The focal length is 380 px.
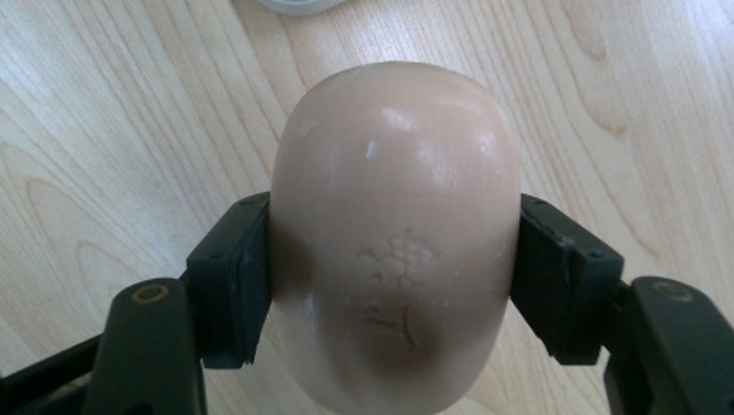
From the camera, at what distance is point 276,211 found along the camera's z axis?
85 mm

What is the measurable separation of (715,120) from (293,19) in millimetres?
184

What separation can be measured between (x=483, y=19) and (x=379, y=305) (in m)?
0.122

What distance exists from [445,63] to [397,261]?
0.333ft

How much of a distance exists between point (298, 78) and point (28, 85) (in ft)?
0.319

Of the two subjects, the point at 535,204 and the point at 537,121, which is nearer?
the point at 535,204

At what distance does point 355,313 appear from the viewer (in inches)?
3.14

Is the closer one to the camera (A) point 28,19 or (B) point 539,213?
(B) point 539,213

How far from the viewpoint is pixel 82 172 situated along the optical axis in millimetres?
145

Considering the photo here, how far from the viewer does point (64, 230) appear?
150 mm

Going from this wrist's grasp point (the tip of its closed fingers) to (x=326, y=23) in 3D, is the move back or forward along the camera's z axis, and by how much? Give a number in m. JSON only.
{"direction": "forward", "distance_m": 0.027}

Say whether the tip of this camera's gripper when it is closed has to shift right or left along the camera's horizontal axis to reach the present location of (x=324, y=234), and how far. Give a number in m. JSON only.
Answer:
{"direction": "left", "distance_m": 0.017}

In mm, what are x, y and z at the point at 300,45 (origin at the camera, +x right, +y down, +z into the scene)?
(-25, -61, 141)

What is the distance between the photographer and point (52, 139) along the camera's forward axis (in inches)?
5.55

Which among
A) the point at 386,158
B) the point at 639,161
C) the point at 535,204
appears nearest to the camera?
the point at 386,158

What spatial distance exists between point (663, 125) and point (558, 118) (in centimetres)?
4.9

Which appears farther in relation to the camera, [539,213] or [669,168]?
[669,168]

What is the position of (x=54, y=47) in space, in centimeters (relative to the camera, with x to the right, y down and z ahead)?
(-11.1, -5.7, 13.3)

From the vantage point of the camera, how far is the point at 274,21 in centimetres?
13.8

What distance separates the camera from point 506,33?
14.7cm

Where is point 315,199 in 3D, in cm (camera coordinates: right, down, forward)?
(-1.0, -0.1, 7.6)

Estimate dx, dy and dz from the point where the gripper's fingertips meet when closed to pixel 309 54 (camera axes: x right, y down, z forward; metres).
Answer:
(-0.030, -0.064, 0.030)

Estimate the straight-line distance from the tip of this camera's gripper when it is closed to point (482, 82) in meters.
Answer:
0.078

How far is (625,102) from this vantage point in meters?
0.158

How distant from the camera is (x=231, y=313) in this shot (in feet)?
0.228

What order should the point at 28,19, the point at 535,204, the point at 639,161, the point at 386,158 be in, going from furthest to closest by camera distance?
the point at 639,161 → the point at 28,19 → the point at 535,204 → the point at 386,158
